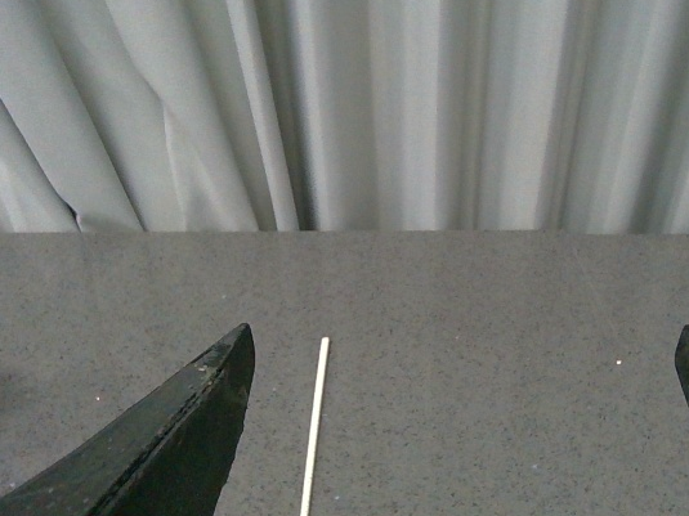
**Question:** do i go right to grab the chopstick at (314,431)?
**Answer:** No.

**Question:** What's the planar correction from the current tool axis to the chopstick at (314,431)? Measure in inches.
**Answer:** Go 3.5 in to the left and 11.2 in down.

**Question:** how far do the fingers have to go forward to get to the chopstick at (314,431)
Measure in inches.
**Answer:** Still 7.8 in.

